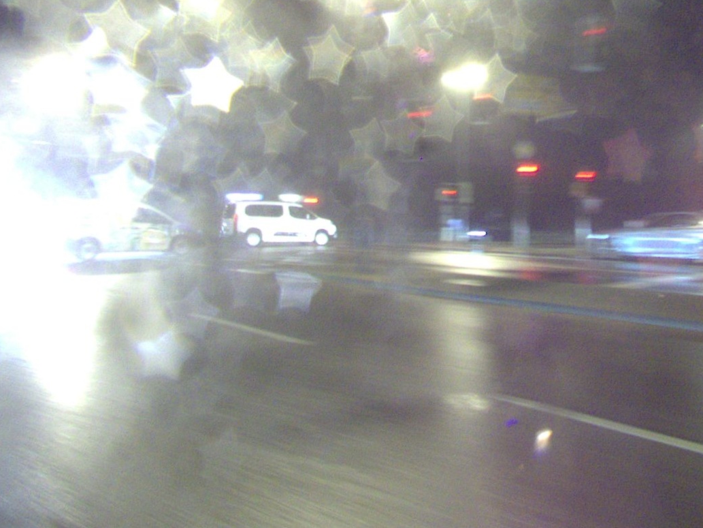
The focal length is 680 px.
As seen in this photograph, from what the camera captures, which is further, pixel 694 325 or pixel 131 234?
pixel 131 234

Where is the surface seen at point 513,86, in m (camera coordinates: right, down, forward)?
(6.44, -6.87, 26.11)

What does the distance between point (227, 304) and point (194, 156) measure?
44092mm

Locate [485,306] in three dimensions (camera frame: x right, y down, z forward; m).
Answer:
(1.93, 0.60, 9.66)

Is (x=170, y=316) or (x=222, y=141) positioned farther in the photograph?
(x=222, y=141)

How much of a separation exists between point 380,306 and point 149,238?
46.1 ft

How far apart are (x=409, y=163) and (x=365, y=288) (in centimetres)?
250

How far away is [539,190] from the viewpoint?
26935 mm

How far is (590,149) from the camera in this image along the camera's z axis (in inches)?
1164

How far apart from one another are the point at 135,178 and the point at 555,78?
4491 cm

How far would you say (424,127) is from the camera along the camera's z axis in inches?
504

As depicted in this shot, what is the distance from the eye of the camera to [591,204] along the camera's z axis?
29623 millimetres

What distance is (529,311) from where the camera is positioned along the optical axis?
906 centimetres

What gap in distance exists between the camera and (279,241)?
28.2 meters

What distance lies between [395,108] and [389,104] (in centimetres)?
16

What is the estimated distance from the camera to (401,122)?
13080 mm

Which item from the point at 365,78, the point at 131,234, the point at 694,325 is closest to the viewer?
the point at 694,325

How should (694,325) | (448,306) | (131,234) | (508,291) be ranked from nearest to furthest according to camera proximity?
(694,325), (448,306), (508,291), (131,234)

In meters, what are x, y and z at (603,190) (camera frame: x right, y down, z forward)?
(11.39, -3.18, 29.46)

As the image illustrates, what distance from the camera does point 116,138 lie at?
70511mm

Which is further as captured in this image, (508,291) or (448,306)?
(508,291)

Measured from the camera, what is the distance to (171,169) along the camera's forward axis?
54.2 m

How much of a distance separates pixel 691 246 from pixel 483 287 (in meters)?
9.23
